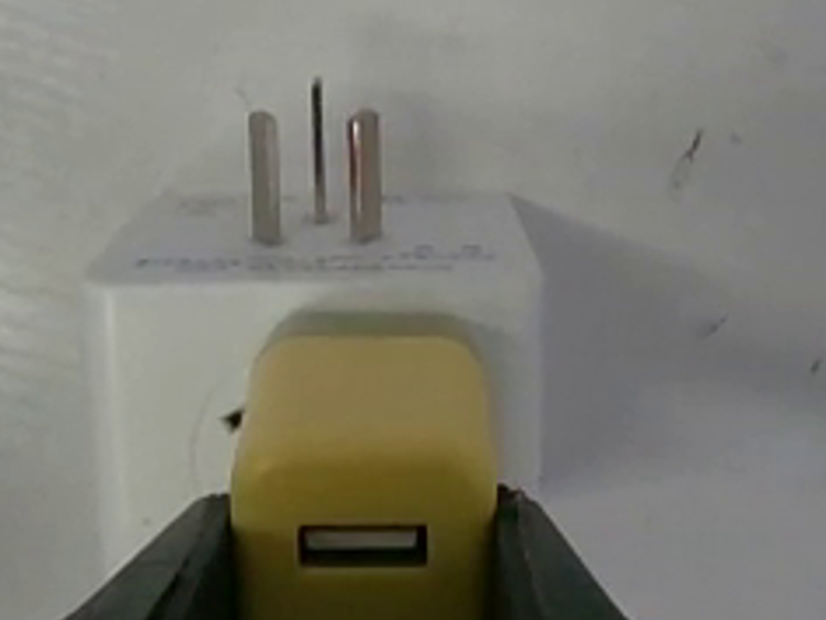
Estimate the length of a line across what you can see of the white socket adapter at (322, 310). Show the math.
True span: about 5.1 cm
Edge pixels: (89, 355), (536, 270)
Span in pixels = sqrt((536 - 89)^2 + (355 - 270)^2) = 455 px
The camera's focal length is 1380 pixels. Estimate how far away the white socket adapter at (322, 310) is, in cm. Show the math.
Distance = focal length * true span / span in pixels = 1380 * 5.1 / 455 = 15.5 cm
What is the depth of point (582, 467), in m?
0.226
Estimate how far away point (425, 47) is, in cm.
20.3
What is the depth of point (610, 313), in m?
0.217
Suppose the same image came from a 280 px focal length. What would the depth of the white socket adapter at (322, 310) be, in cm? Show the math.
Distance = focal length * true span / span in pixels = 280 * 5.1 / 455 = 3.1 cm
